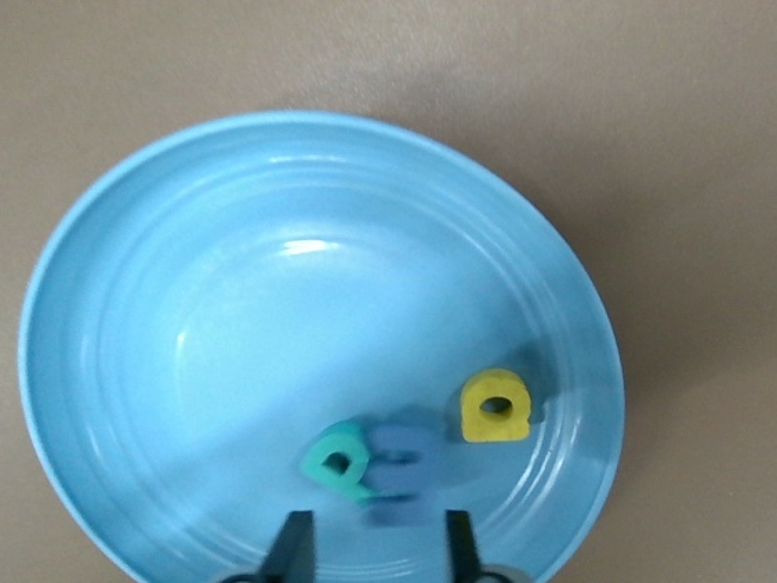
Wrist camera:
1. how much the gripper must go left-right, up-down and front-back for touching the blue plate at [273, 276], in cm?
3.6 cm to the left, 8.1 cm up and 2.1 cm forward
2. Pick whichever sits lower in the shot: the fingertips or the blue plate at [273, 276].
the fingertips
